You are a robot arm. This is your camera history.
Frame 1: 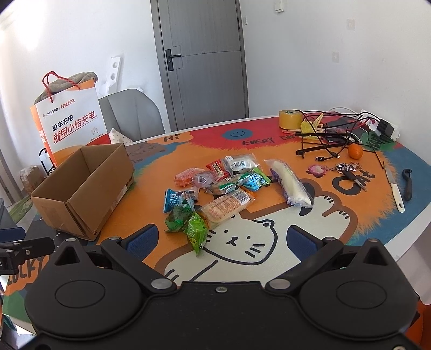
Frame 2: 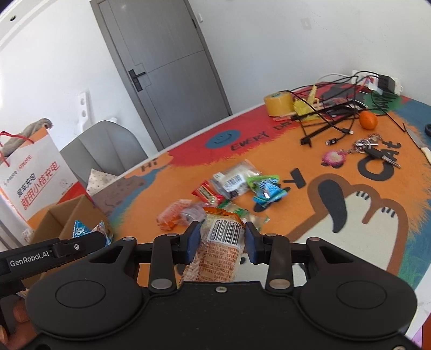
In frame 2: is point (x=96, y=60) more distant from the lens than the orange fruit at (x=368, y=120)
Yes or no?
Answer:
Yes
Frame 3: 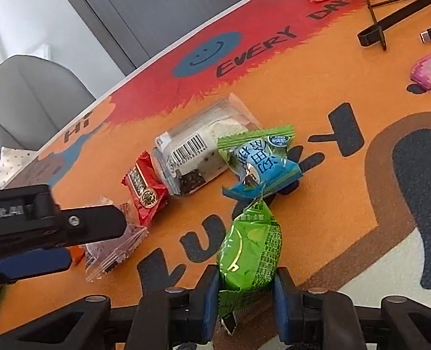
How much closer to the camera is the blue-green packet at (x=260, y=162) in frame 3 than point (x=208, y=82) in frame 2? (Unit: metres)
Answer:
1.662 m
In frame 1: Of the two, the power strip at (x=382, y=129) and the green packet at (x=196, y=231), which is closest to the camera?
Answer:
The green packet
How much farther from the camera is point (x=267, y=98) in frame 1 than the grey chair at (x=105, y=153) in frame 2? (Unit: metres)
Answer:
0.695 m
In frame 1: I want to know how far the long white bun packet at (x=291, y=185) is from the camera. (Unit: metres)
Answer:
Approximately 0.332 m
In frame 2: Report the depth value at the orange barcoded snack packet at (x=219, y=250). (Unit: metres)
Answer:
Approximately 0.120 m
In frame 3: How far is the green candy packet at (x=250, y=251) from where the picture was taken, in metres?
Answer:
Approximately 0.134 m
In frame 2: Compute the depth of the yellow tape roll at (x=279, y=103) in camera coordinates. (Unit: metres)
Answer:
Approximately 0.487 m
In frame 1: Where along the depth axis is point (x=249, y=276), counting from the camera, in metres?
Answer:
Approximately 0.239 m
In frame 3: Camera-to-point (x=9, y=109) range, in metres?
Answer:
Approximately 0.895 m
